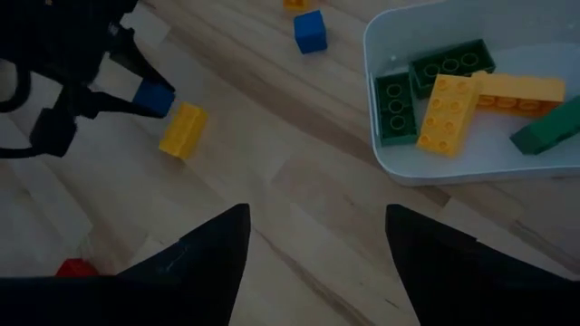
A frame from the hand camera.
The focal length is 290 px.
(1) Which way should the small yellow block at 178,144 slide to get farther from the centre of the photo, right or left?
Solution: left
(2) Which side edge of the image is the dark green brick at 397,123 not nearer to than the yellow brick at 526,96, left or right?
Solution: right
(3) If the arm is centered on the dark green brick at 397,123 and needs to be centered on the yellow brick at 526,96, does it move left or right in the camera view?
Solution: right
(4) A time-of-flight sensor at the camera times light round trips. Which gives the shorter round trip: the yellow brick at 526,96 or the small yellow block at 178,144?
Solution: the yellow brick
